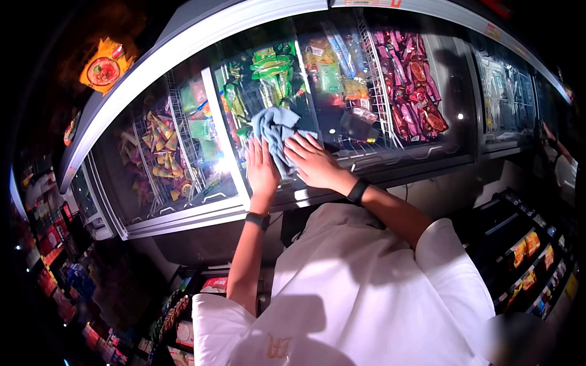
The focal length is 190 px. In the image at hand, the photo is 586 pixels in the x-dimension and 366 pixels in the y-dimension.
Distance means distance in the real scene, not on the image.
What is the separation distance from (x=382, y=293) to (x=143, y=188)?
4.019 feet

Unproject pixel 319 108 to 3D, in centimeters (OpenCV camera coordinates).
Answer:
(10.1, -29.1, 70.0)

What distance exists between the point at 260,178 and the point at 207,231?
74.73 inches

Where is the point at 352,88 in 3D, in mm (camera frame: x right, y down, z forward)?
(234, -387, 677)

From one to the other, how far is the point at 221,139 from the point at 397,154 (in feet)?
1.81

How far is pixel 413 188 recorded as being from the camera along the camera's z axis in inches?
51.10

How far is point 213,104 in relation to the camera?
48.4 centimetres

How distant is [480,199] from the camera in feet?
4.34

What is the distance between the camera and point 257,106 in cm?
64.8

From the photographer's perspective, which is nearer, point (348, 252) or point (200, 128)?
point (348, 252)

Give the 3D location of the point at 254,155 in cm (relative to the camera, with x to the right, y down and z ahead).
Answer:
(-10.5, -7.6, 51.2)

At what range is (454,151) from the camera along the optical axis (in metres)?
0.52

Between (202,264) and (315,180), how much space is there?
2033mm

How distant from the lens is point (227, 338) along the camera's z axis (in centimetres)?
19.5

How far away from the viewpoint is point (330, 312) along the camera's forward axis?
212mm

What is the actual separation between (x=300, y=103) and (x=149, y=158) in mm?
810

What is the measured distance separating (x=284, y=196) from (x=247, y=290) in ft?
0.96

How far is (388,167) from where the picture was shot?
569 millimetres

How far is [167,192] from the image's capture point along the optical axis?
84.7 cm
